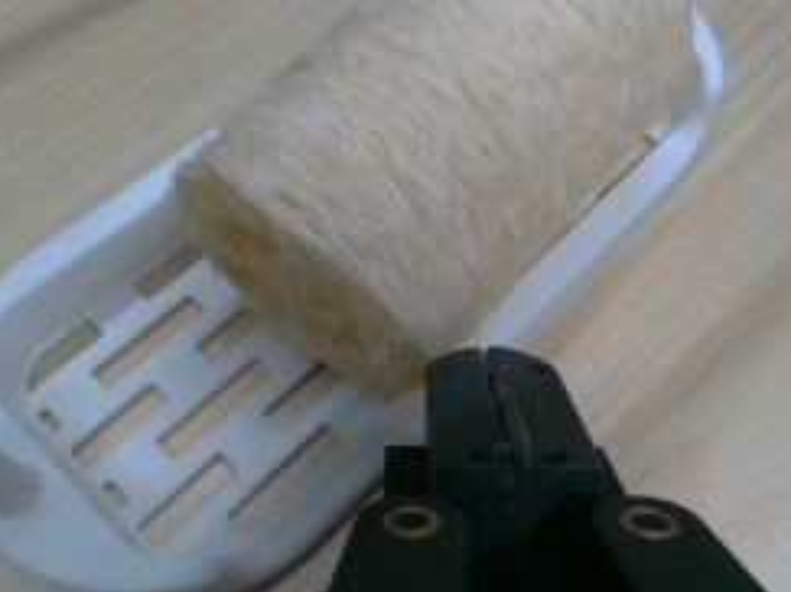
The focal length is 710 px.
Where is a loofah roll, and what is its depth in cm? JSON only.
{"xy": [392, 183], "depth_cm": 9.7}
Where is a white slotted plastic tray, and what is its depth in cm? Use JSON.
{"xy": [200, 444], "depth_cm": 12.1}
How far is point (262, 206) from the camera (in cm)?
9.2
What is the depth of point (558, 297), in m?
0.135
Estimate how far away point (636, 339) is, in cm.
13.6
